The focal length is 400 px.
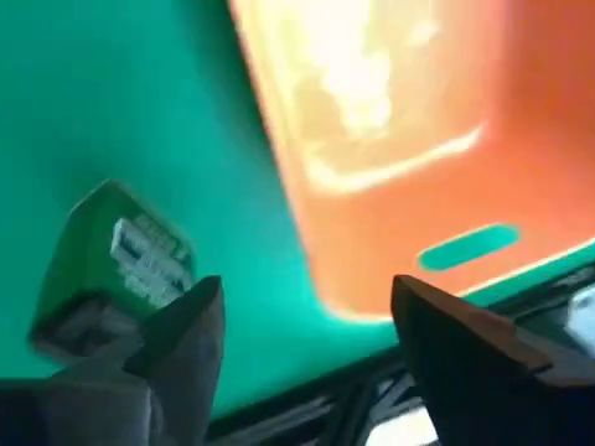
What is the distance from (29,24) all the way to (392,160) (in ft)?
0.558

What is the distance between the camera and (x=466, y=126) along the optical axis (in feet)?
0.704

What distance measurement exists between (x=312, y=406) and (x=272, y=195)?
18.2cm

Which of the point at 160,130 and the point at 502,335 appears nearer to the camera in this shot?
the point at 502,335

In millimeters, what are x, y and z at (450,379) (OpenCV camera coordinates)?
(30, 31, 80)

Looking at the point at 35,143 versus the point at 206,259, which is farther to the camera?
the point at 206,259

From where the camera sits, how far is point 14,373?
0.742ft

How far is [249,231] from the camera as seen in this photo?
0.722 feet

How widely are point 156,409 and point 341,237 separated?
0.474 feet

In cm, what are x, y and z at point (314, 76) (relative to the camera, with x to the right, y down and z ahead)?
(0.7, -6.5, 17.9)

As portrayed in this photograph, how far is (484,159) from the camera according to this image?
0.211 m

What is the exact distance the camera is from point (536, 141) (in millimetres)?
196

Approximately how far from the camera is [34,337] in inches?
4.76

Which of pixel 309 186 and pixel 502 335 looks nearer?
pixel 502 335

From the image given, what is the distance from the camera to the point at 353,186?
0.699 feet

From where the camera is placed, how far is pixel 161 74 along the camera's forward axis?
165 mm

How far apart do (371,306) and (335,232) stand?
4.8 cm

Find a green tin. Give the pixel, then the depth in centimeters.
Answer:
(109, 279), 13.3 centimeters
